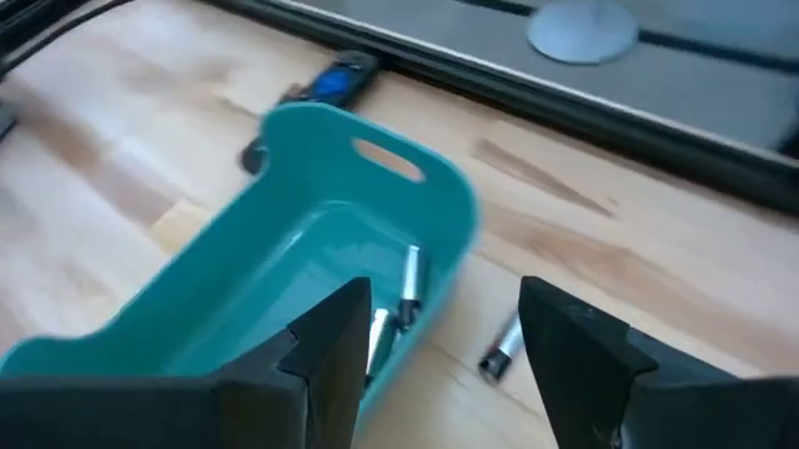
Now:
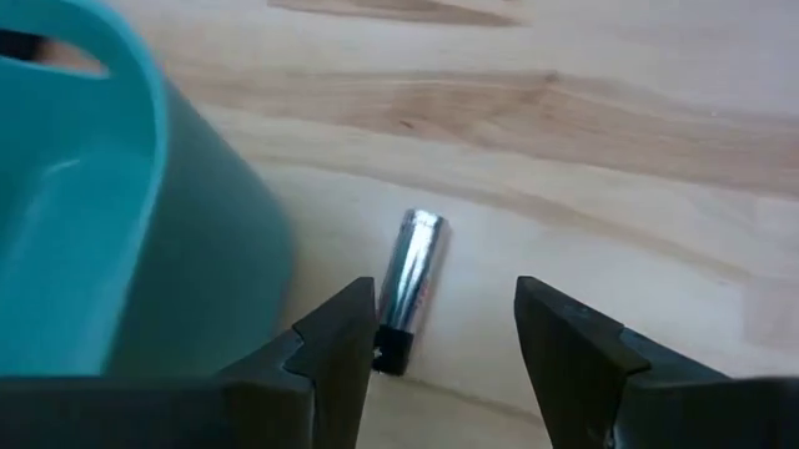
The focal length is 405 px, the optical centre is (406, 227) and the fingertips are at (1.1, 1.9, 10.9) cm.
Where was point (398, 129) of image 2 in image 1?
[529, 249]
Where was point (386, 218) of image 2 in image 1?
[509, 294]
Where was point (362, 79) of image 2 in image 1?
[514, 214]
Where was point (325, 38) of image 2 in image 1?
[499, 185]
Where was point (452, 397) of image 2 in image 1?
[521, 406]
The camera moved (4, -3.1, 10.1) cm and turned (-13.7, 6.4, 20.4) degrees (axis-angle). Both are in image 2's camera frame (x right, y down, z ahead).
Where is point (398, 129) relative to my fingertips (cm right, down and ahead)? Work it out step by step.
Match in image 1: (529, 249)
Lens distortion: small
With the camera's turn undone = (529, 249) rotated by (13.7, -6.4, -20.4) degrees = (467, 117)
Shift in x = 467 - 398 = 69 px
Pixels from centre = 467 - 406 = 61 px
Depth = (focal length * move right - pixels from centre * move ahead) / shift = (405 * 4 - 61 * 10.1) / 69 = (1620 - 616.1) / 69 = 1003.9 / 69 = 14.5 cm
Right of the camera = (x - centre x) * depth / focal length = (398 - 406) * 14.5 / 405 = -0.3 cm
Down from the camera = (y - centre y) * depth / focal length = (129 - 227) * 14.5 / 405 = -3.5 cm
From the fingertips = (right, down, depth) - fingertips = (-0.3, -3.5, 14.5) - (1.1, 1.9, 10.9) = (-1.4, -5.4, 3.6) cm
Between the fingers? no
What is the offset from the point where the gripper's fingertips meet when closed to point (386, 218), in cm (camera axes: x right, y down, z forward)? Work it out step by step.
Match in image 1: (509, 294)
Lens distortion: small
With the camera's turn undone = (509, 294) rotated by (13.7, -6.4, -20.4) degrees = (462, 167)
Shift in x = 462 - 386 = 76 px
Pixels from centre = 462 - 406 = 56 px
Depth = (focal length * move right - pixels from centre * move ahead) / shift = (405 * 4 - 56 * 10.1) / 76 = (1620 - 565.6) / 76 = 1054.4 / 76 = 13.9 cm
Right of the camera = (x - centre x) * depth / focal length = (386 - 406) * 13.9 / 405 = -0.7 cm
Down from the camera = (y - centre y) * depth / focal length = (218 - 227) * 13.9 / 405 = -0.3 cm
From the fingertips = (right, down, depth) - fingertips = (-0.7, -0.3, 13.9) - (1.1, 1.9, 10.9) = (-1.8, -2.2, 3.0) cm
Between the fingers? no
